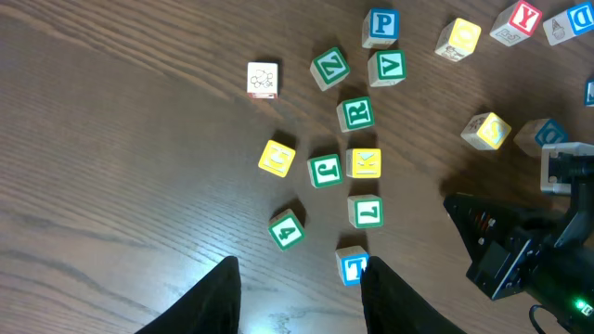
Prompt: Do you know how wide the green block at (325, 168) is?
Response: 3.2 centimetres

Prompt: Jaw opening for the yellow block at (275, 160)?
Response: 3.1 centimetres

